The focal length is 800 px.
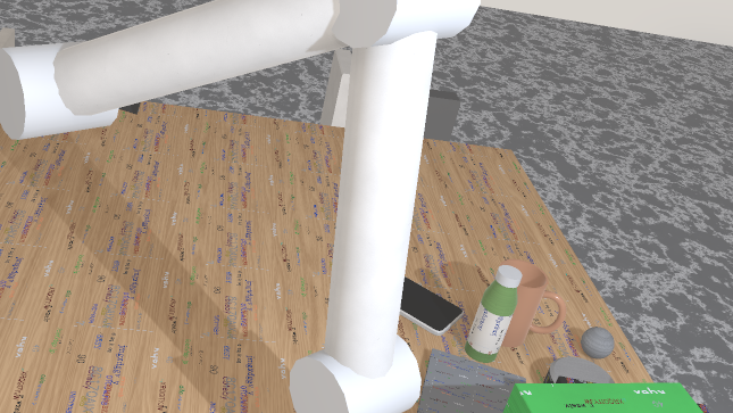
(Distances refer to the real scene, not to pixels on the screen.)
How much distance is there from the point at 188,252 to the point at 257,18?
0.550 metres

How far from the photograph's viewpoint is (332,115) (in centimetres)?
220.5

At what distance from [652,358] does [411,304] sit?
152.3 cm

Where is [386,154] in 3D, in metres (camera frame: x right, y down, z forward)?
(0.016, -0.042, 0.640)

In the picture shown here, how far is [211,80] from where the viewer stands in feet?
2.244

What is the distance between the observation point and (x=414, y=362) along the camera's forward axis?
30.06 inches

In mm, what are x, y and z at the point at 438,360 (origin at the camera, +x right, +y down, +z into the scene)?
(89, 192, 1011)

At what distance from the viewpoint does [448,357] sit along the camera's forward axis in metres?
1.019

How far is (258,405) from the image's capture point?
0.893 m

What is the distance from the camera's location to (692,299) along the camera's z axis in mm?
2721

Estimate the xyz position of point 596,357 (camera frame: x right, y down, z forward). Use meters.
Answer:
(0.307, 0.202, 1.094)

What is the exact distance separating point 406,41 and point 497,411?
1.708 feet

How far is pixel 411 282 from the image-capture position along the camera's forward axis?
115.2cm

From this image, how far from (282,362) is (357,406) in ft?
0.876

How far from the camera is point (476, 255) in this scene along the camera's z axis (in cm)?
127.0

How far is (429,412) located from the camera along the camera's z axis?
3.042 ft

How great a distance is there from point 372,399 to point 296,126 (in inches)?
34.69
